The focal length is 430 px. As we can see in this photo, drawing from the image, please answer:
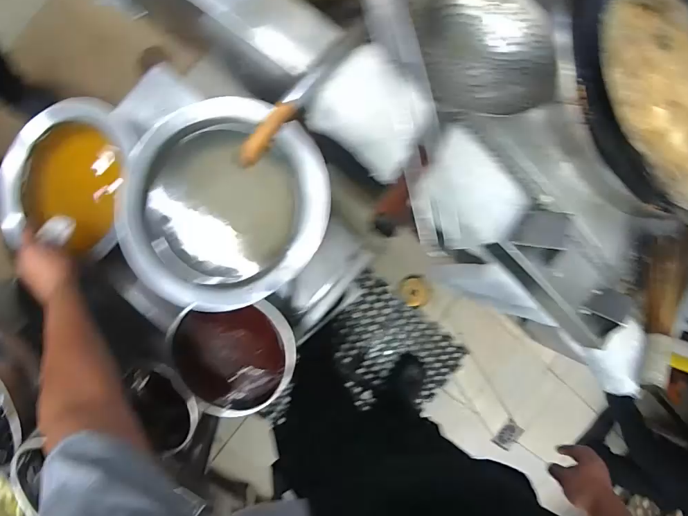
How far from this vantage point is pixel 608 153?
1.673 ft

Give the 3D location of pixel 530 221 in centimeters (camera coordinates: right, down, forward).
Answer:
(22.5, -4.5, 48.1)

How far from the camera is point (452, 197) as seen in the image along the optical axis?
529mm

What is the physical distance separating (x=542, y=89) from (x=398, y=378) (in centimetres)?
95.0

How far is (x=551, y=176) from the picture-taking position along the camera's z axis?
59.4 centimetres

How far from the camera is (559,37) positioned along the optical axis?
0.483 metres

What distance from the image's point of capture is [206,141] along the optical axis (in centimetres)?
63.7

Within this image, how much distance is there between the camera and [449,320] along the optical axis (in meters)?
1.343

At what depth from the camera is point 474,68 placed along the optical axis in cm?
54.0

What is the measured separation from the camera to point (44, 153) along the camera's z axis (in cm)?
59.1

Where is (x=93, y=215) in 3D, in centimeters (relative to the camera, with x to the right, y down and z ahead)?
(-45.7, -7.8, 67.8)

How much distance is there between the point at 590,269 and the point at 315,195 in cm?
40.9

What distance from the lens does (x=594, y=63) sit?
45.8 cm

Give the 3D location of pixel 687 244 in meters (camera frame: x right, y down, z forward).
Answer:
(0.599, -0.028, 0.567)
